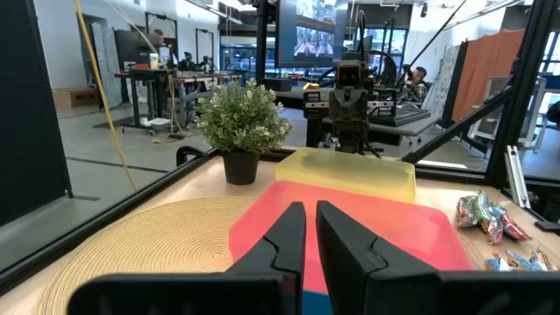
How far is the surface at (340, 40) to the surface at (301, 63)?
0.36 metres
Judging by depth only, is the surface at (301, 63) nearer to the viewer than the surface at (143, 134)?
yes
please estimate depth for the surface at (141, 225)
0.43 metres
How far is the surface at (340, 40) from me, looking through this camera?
1.47 metres
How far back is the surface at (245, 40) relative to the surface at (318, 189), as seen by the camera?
4.13 metres
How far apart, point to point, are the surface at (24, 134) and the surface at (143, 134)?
2.15 metres
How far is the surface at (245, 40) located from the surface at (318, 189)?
4.63 metres
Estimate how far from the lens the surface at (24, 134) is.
1.78 metres
